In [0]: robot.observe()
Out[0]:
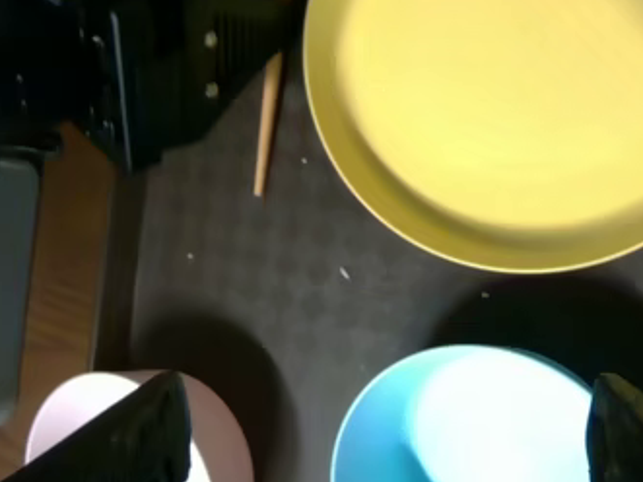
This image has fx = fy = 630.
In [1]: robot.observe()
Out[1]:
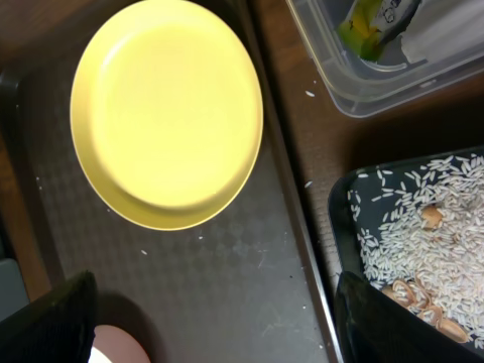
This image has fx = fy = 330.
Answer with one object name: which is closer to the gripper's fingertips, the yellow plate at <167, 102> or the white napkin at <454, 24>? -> white napkin
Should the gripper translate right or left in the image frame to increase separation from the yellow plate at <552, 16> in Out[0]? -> left
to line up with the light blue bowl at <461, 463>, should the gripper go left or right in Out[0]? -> right
